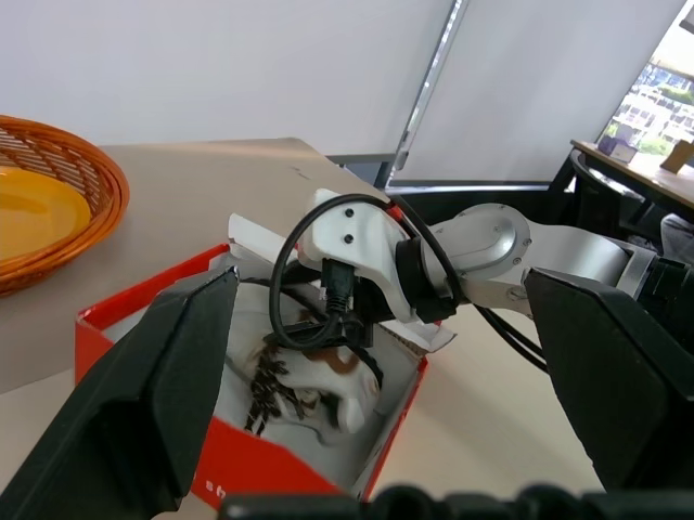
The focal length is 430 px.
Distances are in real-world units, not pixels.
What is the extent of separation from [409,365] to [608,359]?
0.856 feet

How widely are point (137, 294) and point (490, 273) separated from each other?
0.757 feet

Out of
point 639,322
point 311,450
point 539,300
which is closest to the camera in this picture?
point 639,322

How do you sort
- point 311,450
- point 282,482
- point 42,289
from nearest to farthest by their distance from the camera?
point 282,482
point 311,450
point 42,289

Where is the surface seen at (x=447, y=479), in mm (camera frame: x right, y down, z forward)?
(82, 176, 340)

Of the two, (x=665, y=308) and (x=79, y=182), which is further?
(x=79, y=182)

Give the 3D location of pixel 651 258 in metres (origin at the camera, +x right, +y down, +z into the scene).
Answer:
(0.172, -0.001, 0.237)

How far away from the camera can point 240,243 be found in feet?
1.137

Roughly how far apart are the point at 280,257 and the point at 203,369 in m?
0.192

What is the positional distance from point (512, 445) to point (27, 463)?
41.0 centimetres

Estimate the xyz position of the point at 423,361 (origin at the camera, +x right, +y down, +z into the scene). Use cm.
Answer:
(5.9, 7.6, 32.2)

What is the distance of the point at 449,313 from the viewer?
0.293 meters

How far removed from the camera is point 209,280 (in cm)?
8.9

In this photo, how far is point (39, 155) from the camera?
1.473 ft

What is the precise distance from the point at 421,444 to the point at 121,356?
13.45 inches

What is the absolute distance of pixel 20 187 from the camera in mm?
424

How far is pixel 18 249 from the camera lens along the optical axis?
377 millimetres

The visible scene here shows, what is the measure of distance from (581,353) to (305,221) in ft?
0.637

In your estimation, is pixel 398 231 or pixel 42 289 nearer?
pixel 398 231

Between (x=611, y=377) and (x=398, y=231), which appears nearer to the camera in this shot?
(x=611, y=377)

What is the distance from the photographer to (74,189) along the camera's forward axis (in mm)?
429

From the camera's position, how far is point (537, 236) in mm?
261

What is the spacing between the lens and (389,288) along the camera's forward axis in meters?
0.277
